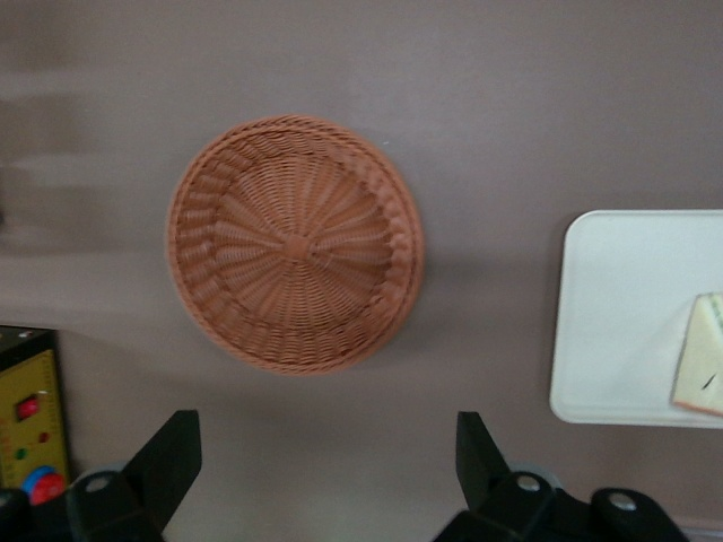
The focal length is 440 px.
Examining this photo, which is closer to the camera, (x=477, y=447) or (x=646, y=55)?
(x=477, y=447)

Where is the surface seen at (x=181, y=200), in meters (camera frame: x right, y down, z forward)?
(-0.205, -0.086, 0.488)

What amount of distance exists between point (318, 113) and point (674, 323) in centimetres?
48.8

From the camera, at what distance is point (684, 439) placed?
0.551 meters

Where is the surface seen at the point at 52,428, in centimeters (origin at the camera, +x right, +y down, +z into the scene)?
(-43.3, 21.1, 60.5)

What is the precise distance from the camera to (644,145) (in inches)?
18.91

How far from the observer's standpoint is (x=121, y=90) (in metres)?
0.522

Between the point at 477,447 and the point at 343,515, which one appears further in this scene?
the point at 343,515

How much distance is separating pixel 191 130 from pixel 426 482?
55.0 cm

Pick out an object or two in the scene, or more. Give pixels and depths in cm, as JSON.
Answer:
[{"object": "basket", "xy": [296, 243], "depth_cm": 53.2}, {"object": "tray", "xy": [627, 316], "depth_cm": 52.1}, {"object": "sandwich", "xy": [703, 361], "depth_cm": 52.4}]

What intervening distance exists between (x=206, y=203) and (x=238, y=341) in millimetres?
169

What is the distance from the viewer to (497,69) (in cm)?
47.8

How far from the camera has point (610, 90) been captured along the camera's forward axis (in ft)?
1.547

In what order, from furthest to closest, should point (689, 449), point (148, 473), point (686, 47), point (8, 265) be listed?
1. point (8, 265)
2. point (689, 449)
3. point (686, 47)
4. point (148, 473)

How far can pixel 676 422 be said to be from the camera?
54.4 cm

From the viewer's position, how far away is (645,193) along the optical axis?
49.1 cm

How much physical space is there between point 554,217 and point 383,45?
0.899ft

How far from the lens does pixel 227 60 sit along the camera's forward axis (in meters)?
0.503
